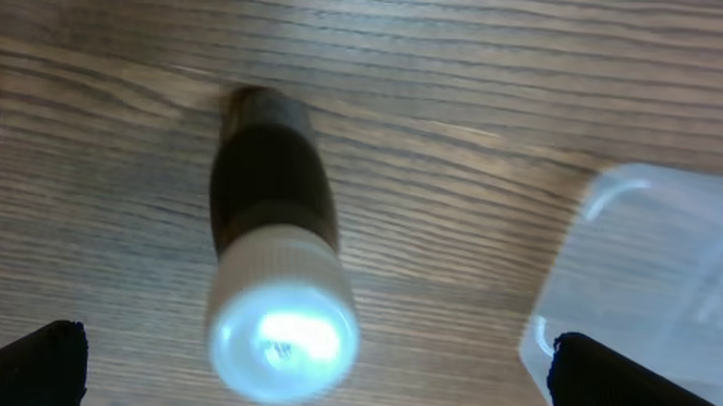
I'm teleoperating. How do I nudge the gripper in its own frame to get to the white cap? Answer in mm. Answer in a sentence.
Move 5 mm left, 11 mm up and 4 mm back.
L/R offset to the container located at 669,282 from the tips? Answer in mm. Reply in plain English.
175 mm right to line up with the container located at 669,282.
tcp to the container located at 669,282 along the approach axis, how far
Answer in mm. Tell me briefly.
About 121 mm along the axis.
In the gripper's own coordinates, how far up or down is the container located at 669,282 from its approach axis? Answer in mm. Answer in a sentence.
The up/down offset of the container located at 669,282 from the tool axis, in the gripper's frame, is 79 mm down.
